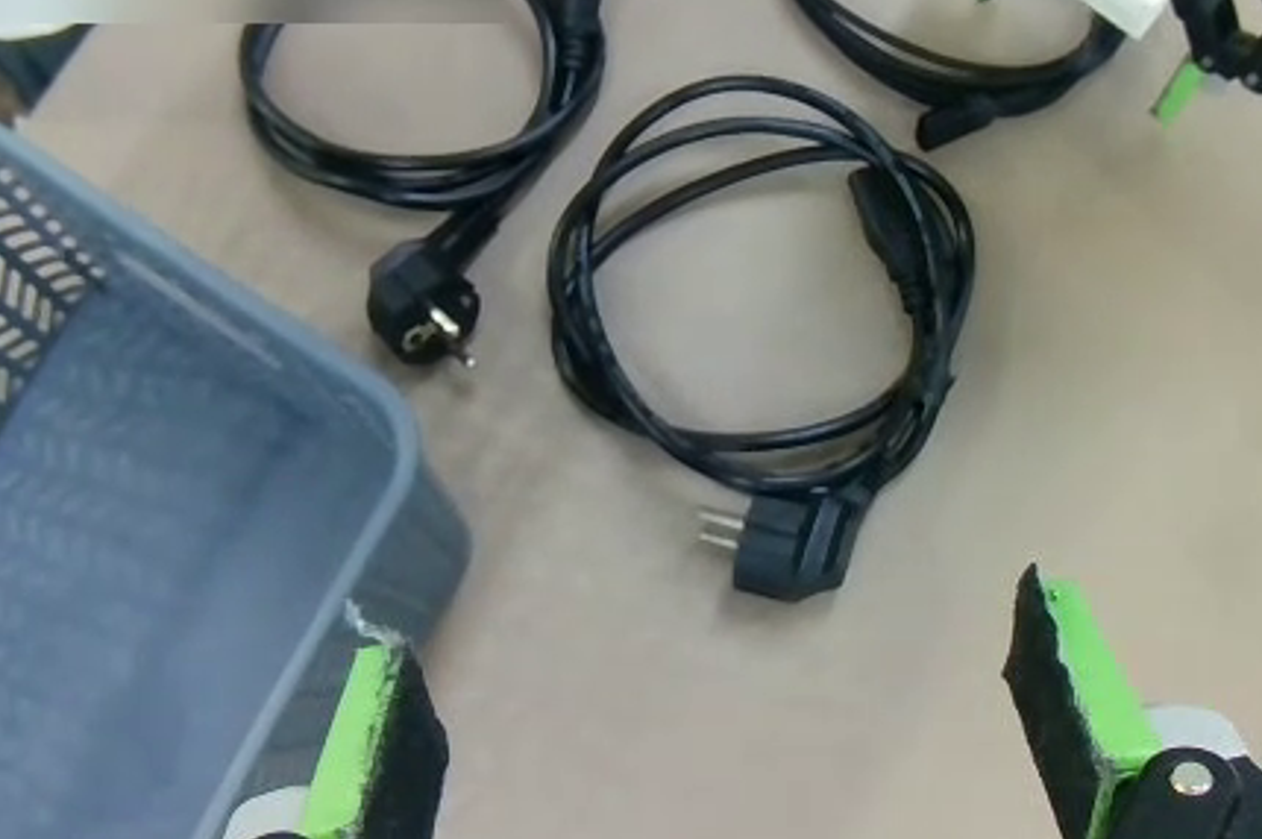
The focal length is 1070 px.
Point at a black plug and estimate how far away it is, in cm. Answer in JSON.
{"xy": [793, 541], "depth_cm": 34.0}
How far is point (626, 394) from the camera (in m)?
0.368
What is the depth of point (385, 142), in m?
0.412
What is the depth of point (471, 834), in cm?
33.5
